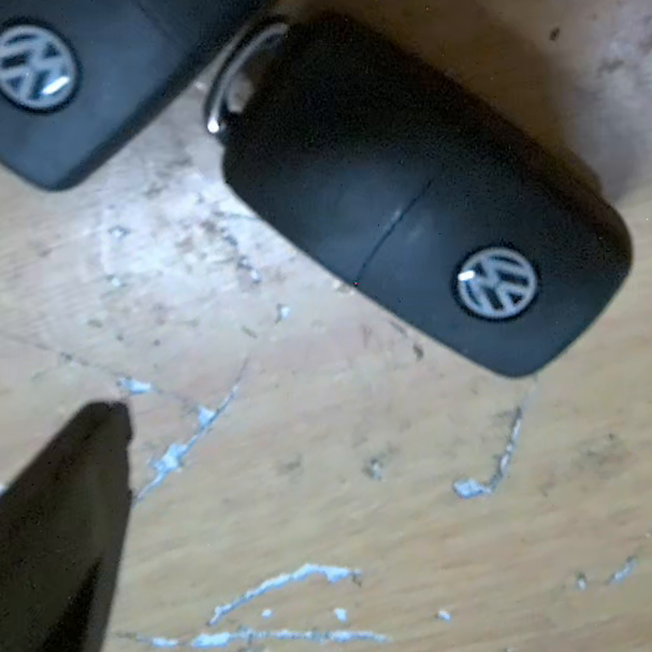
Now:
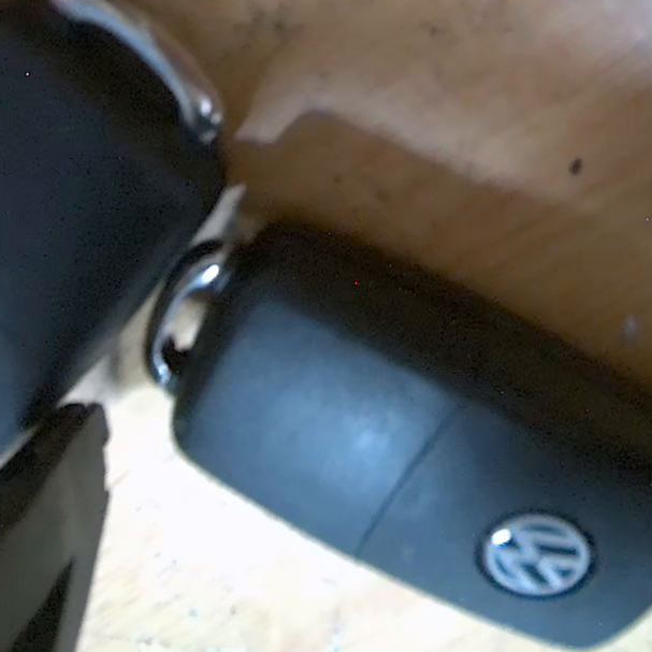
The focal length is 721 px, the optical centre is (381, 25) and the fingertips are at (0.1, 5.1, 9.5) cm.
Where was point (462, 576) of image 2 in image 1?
[438, 297]
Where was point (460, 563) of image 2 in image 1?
[439, 285]
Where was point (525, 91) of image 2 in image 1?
out of view
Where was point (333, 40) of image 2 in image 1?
out of view
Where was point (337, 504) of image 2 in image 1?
[351, 229]
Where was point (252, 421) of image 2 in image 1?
[295, 156]
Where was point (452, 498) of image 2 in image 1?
[441, 230]
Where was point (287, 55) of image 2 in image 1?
out of view
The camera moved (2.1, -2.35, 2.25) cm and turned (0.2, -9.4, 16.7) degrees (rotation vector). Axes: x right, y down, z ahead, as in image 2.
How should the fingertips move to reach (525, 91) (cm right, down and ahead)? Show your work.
In image 1: out of view, so can't triangulate
Estimated depth ~ 7.9 cm
Right of the camera = (x - centre x) * depth / focal length = (525 - 381) * 7.9 / 721 = 1.6 cm
Down from the camera = (y - centre y) * depth / focal length = (91 - 25) * 7.9 / 721 = 0.7 cm
Offset = (right, down, depth) - fingertips = (1.6, 0.7, 7.9) - (0.1, 5.1, 9.5) = (1.5, -4.4, -1.6) cm
Would the fingertips close on that exact spot? no
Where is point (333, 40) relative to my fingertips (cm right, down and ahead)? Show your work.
In image 1: out of view, so can't triangulate
Estimated depth ~ 7.8 cm
Right of the camera = (x - centre x) * depth / focal length = (333 - 381) * 7.8 / 721 = -0.5 cm
Down from the camera = (y - centre y) * depth / focal length = (40 - 25) * 7.8 / 721 = 0.2 cm
Offset = (right, down, depth) - fingertips = (-0.5, 0.2, 7.8) - (0.1, 5.1, 9.5) = (-0.6, -4.9, -1.7) cm
Would the fingertips close on that exact spot? no
